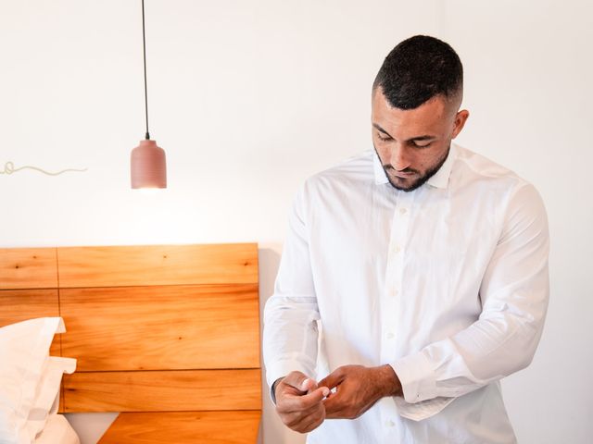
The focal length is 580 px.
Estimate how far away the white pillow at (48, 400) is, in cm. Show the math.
Edge pixels: (52, 356), (52, 443)
Real span ≈ 29.1 cm
Span in the image = 443 - 356 = 87 px
Depth = focal length × real span / span in the image = 580 × 29.1 / 87 = 194.0 cm
